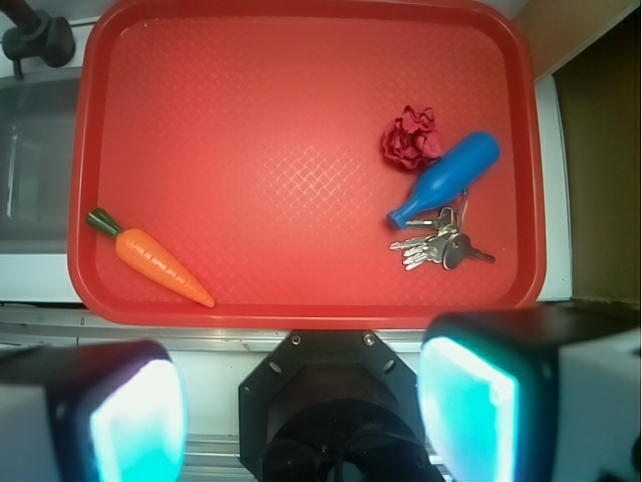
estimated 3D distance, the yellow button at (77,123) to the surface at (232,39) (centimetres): No yellow button in this image.
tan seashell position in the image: No tan seashell in view.
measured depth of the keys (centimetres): 29.1
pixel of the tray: (282,151)
